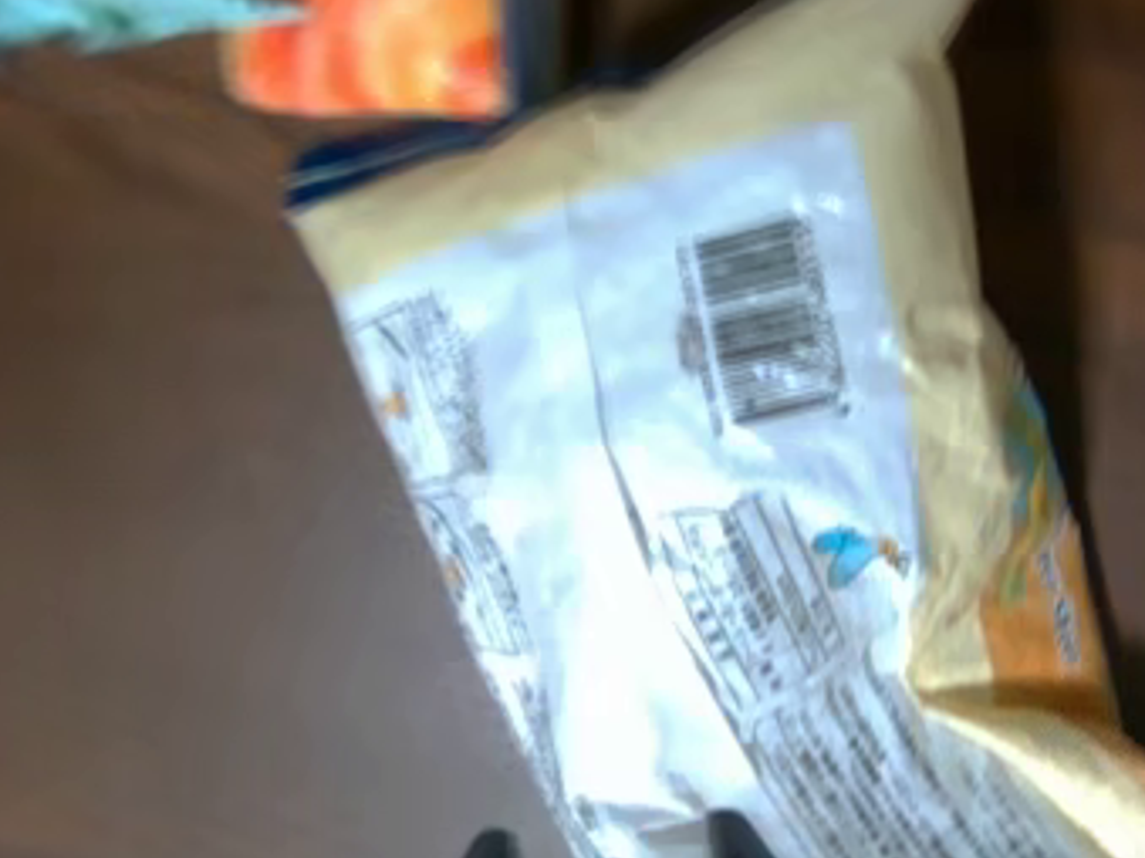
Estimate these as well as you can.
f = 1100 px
Query: the barcode at (771, 332) how wide
In cm, please. Number only.
Result: 1.6
Query: If I'm looking through this camera, how far away is the barcode at (771, 332)? In cm, please. Number only.
Result: 15.3
Query: Please tell me how long the barcode at (771, 332) is. In cm, please. Number only.
Result: 2.6
